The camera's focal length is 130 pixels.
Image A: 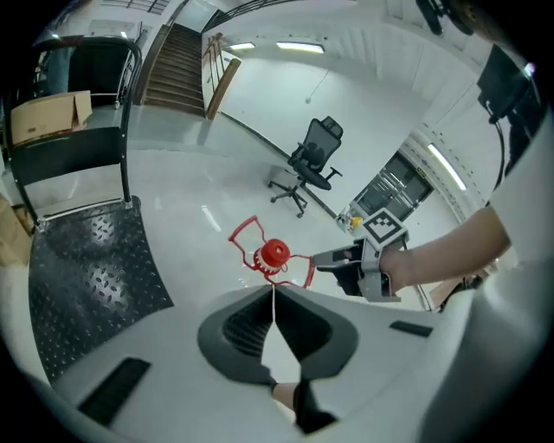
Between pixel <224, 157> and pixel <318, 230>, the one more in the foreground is pixel <224, 157>.
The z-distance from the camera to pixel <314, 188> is 248.2 cm.
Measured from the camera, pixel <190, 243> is 69.1 cm away.
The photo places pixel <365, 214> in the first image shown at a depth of 389.0 cm.
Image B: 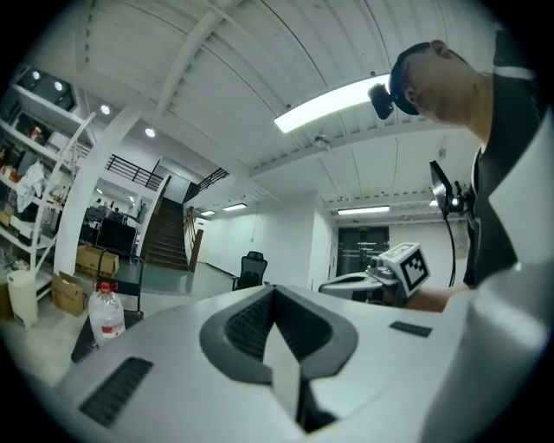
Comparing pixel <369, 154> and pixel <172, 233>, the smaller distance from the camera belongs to pixel <369, 154>.
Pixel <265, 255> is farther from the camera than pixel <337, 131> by 190.7 cm.
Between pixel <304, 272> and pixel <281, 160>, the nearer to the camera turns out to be pixel <281, 160>.
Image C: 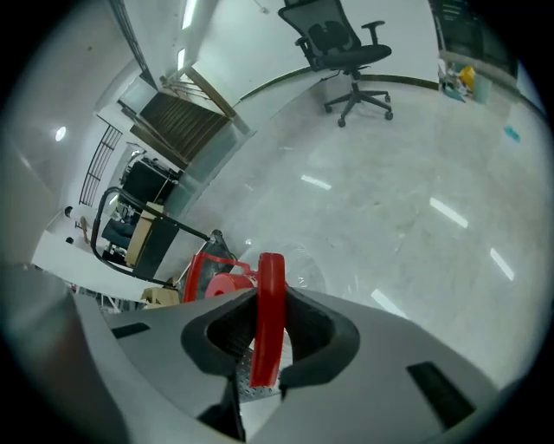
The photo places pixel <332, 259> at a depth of 55.5 cm.
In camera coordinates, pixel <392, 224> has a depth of 45.6 cm.
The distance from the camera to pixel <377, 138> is 62.4 cm.
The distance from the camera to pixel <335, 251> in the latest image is 56.1 cm.
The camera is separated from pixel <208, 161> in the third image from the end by 100.0 cm.
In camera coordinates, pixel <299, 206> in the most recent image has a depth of 76.3 cm.
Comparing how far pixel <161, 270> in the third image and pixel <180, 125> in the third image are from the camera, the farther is pixel <180, 125> in the third image.
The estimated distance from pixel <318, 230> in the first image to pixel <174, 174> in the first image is 167.5 cm.
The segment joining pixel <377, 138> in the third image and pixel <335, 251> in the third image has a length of 80.3 cm.
